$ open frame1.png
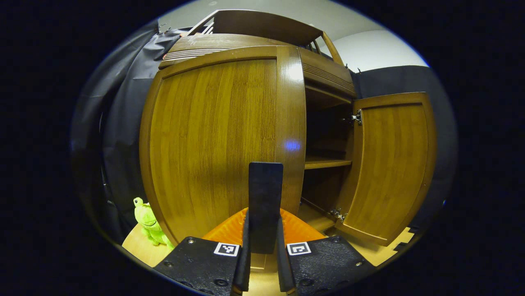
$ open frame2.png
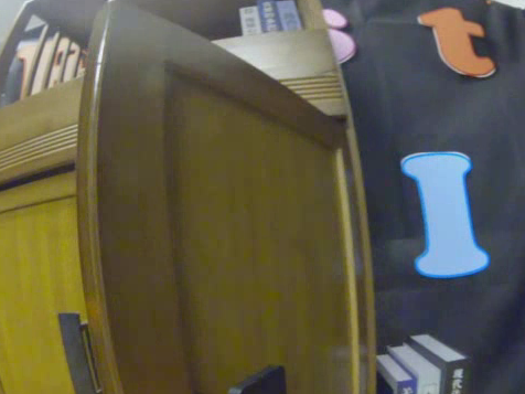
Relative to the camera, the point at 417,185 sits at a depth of 72.2 cm.
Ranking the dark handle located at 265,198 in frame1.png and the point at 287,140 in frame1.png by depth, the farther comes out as the point at 287,140 in frame1.png.
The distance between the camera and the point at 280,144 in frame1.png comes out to 12.0 cm.
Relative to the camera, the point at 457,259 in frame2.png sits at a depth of 66.2 cm.
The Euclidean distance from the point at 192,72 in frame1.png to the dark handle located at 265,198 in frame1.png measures 16.5 cm.
